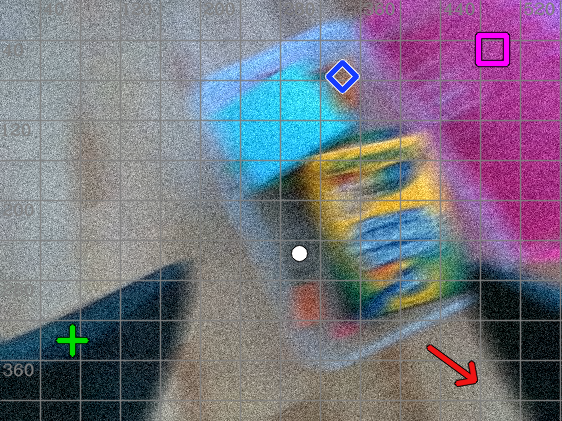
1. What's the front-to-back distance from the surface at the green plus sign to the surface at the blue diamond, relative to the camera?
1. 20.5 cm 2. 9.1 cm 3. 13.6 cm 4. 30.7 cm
1
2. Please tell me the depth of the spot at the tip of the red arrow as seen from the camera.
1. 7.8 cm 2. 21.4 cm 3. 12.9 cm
2
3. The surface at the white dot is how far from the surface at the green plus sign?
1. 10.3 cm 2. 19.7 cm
2
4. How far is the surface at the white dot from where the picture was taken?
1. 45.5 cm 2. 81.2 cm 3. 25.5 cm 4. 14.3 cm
3
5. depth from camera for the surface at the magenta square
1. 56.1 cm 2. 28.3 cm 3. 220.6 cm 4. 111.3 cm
2
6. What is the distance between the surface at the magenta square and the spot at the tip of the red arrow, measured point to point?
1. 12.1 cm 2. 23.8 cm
2
